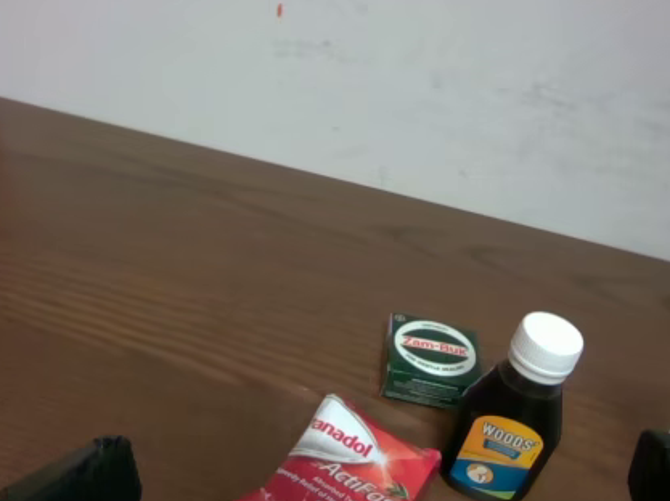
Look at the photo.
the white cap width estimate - 2.8 centimeters.
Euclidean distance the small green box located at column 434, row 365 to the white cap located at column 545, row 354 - 11.3 centimeters.
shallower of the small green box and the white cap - The white cap.
